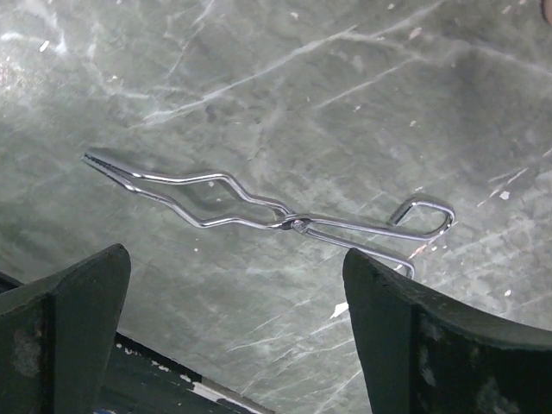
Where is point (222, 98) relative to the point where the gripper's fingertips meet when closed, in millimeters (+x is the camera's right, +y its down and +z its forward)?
(-10, -72, 34)

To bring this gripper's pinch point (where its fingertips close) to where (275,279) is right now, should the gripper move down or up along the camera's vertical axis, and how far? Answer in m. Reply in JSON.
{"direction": "down", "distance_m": 0.030}

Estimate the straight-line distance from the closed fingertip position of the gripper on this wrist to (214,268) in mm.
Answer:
90

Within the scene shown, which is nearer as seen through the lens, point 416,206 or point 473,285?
point 416,206

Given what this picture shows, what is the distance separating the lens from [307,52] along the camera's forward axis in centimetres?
18.3

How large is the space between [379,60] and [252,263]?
13.8cm

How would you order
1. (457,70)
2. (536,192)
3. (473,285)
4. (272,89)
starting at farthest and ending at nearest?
(473,285) → (536,192) → (457,70) → (272,89)

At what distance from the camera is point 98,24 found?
0.151m

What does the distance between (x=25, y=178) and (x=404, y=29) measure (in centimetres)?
20.2

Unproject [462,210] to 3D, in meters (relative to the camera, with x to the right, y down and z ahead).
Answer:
(0.130, 0.003, 0.269)

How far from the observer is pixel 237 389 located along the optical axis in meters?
0.302

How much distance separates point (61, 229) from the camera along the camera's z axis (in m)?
0.192

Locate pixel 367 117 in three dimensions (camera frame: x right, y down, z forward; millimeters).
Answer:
(50, -49, 210)

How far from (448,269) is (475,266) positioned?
0.083ft

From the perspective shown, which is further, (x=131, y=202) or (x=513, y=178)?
(x=513, y=178)

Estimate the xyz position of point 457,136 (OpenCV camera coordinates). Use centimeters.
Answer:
(11.0, -4.3, 23.5)

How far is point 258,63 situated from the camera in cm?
17.9

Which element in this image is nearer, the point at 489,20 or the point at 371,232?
the point at 489,20

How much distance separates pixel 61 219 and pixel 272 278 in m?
0.133

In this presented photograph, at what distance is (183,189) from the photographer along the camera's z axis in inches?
7.87

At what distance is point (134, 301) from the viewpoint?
22.9cm

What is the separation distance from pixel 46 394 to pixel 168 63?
0.138 m

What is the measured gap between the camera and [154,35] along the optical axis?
160 millimetres

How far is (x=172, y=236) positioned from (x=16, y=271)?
0.088 metres

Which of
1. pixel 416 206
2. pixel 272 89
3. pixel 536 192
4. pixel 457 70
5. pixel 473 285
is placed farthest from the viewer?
pixel 473 285

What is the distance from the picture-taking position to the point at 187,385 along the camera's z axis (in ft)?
0.921

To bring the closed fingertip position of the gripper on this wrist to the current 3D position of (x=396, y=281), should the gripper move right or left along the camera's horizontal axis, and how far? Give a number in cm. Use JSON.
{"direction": "right", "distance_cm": 5.0}
